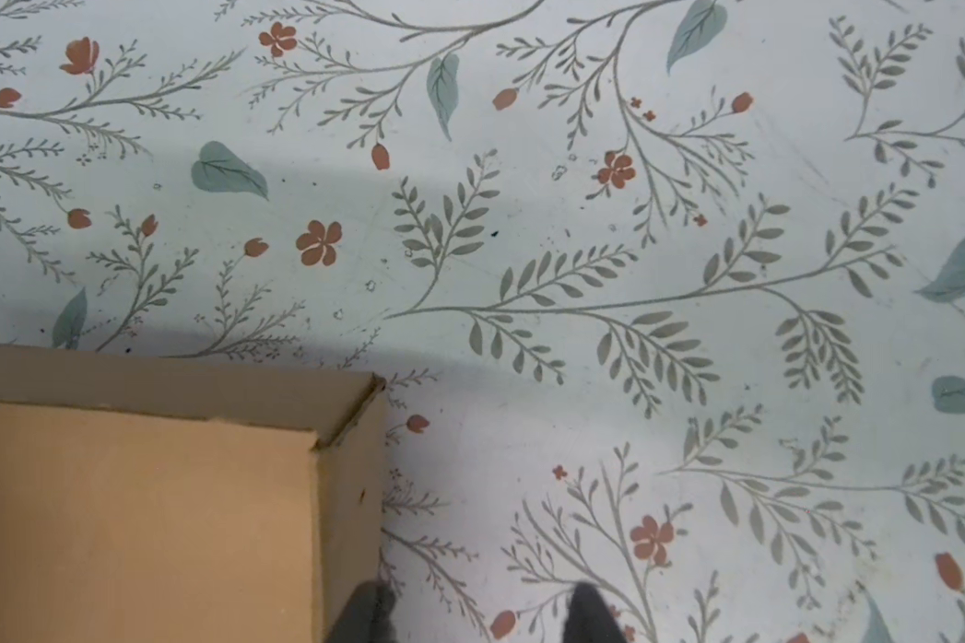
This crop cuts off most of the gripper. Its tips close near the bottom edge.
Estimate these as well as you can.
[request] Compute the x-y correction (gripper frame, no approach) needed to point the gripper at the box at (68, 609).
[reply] Left by 114 millimeters, down by 75 millimeters.
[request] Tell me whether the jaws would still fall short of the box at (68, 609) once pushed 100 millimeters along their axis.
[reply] No.
